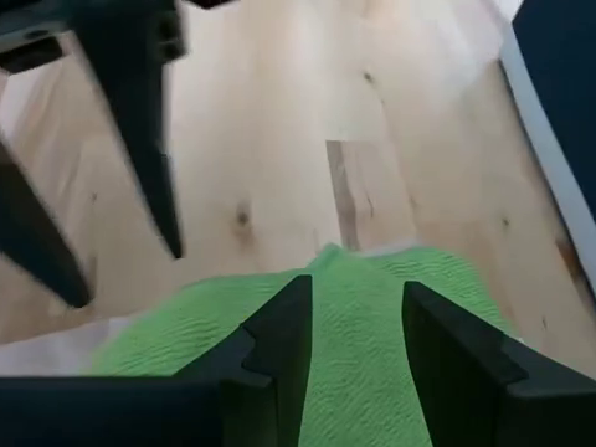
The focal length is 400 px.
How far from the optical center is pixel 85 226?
0.187 m

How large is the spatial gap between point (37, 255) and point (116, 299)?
0.209 feet

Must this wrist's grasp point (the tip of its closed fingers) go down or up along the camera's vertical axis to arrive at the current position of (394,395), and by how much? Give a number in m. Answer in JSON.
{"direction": "down", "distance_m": 0.049}

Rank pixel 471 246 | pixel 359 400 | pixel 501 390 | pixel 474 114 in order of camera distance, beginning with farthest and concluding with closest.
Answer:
pixel 474 114, pixel 471 246, pixel 359 400, pixel 501 390

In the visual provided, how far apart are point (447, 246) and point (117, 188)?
16.9 cm

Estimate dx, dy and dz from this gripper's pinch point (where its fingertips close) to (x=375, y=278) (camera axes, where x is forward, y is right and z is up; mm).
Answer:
(72, 19, -6)

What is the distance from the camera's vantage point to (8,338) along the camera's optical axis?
160 millimetres

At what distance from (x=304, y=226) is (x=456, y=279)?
0.078 metres

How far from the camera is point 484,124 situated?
25.9cm

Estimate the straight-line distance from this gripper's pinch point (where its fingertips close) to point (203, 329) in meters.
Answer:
0.070

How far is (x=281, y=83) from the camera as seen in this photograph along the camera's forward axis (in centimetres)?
25.1

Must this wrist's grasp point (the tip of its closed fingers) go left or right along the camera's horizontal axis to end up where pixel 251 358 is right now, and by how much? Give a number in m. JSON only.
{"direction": "left", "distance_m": 0.024}

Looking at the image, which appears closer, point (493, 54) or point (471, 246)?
point (471, 246)

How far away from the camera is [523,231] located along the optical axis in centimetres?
21.9

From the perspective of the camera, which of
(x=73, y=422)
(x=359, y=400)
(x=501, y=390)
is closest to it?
(x=73, y=422)

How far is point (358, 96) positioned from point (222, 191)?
4.40 inches

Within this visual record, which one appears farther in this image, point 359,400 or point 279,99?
point 279,99

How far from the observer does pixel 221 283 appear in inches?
6.63

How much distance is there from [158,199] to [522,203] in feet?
0.665

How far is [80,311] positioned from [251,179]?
0.322ft

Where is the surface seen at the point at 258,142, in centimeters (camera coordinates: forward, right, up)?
(22.6, -2.1, 4.5)

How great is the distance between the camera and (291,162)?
0.729 feet

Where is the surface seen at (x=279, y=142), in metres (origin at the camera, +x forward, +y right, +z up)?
(0.228, -0.010, 0.046)

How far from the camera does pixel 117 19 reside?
0.365 feet

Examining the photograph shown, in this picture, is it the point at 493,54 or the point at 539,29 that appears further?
the point at 493,54

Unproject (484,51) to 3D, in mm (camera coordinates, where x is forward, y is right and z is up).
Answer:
(299, 144, 132)

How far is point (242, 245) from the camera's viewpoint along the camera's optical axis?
19.3cm
